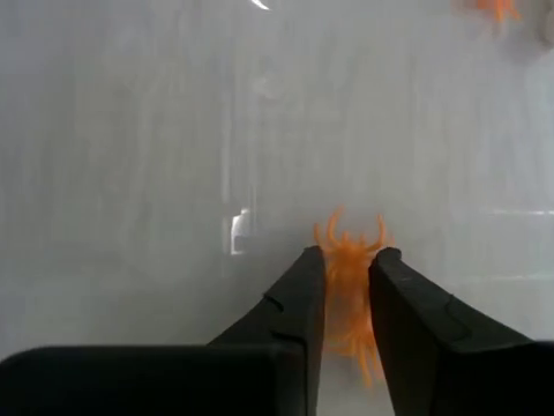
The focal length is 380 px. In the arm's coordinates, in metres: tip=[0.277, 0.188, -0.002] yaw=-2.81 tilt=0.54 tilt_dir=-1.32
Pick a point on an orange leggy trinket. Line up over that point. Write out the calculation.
Orange leggy trinket: at (350, 244)
Where the gripper would land: (353, 270)
Offset right in the image ≈ -0.002 m
Offset up in the image ≈ 0.008 m
Image right, in the arm's axes = (cos(yaw), sin(yaw)) = (cos(-2.81), sin(-2.81)) = (-0.946, -0.326)
Image up, in the arm's axes = (-sin(yaw), cos(yaw)) = (0.326, -0.946)
Move = offset right · image right + offset up · image up = -0.002 · (-0.946, -0.326) + 0.008 · (0.326, -0.946) = (0.005, -0.007) m
Goal = tip + move = (0.277, 0.188) + (0.005, -0.007) = (0.282, 0.181) m
Distance to move = √(0.005² + (-0.007)²) = 0.009 m
Lined up already (within 0.02 m)? 0.009 < 0.02, so yes
